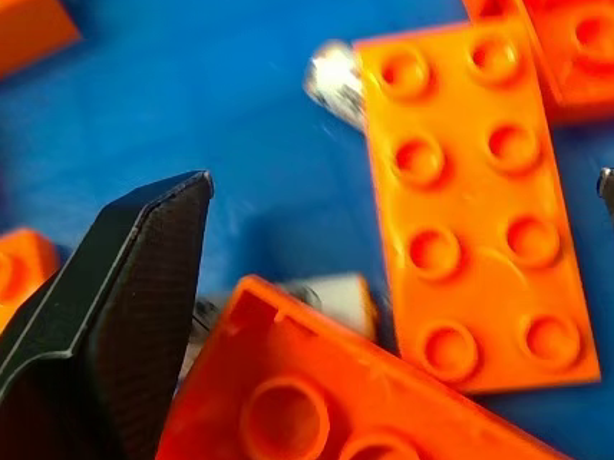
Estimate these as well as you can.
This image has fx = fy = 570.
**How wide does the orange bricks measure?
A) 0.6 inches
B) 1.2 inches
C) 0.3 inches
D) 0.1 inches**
B) 1.2 inches

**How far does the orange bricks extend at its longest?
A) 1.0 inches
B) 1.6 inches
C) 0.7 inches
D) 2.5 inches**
D) 2.5 inches

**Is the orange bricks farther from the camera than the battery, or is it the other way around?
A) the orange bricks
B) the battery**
B) the battery

